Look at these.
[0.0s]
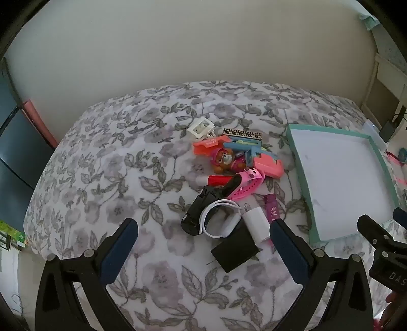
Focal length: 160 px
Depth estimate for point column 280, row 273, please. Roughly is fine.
169 mm.

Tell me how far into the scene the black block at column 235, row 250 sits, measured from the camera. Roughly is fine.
Approximately 177 mm.

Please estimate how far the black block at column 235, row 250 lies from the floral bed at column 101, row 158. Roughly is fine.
That's roughly 382 mm.

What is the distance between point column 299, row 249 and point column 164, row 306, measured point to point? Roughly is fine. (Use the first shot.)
It's about 207 mm.

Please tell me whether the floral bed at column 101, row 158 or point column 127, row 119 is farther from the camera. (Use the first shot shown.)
Point column 127, row 119 is further away.

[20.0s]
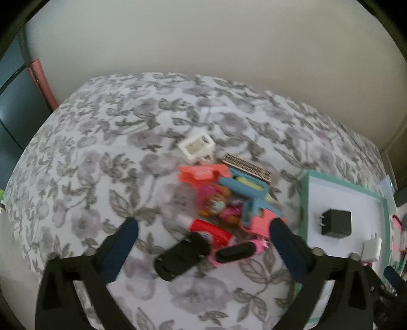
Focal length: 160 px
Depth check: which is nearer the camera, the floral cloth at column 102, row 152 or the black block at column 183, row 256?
Should be the black block.

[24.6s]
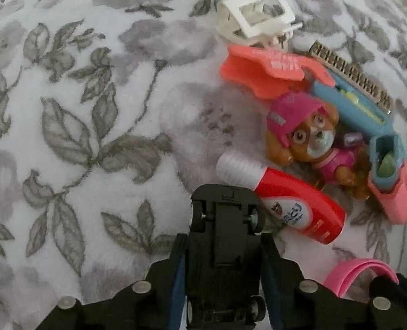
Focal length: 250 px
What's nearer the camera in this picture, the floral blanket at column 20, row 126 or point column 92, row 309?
Closer: point column 92, row 309

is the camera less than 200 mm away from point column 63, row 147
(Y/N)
Y.

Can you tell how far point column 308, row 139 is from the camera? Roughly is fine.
Depth: 121 mm.

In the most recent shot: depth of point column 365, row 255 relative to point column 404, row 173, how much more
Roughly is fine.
37 mm farther.

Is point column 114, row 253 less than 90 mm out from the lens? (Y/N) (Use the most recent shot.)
N.

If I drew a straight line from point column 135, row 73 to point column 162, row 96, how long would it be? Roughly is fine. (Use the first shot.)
217 mm or so.

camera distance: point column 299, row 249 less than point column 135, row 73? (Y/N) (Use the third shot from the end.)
Y.

